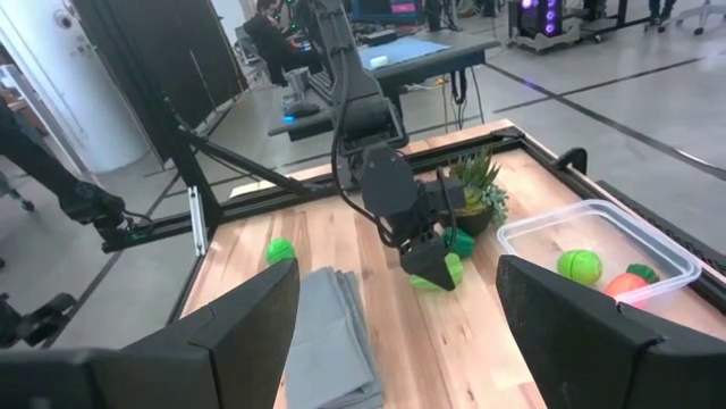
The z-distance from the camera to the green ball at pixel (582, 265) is 46.8 cm.
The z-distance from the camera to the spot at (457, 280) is 53.5 cm.
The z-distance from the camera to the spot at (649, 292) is 40.4 cm.
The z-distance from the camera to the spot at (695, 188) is 186.5 cm.
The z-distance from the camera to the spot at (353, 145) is 44.3 cm.
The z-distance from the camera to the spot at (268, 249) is 66.6 cm.
